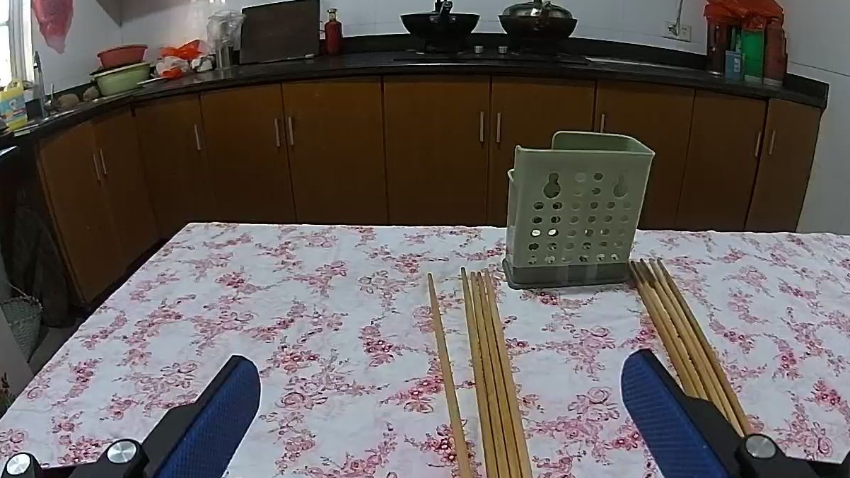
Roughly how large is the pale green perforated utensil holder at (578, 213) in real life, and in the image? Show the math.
Real size ≈ 15.4 cm
Opposite edges: (574, 286), (583, 132)
Size in pixels = √((583 - 574)² + (286 - 132)²) = 154 px
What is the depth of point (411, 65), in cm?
141.3
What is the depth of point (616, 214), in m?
0.39
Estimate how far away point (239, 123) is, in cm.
150.9
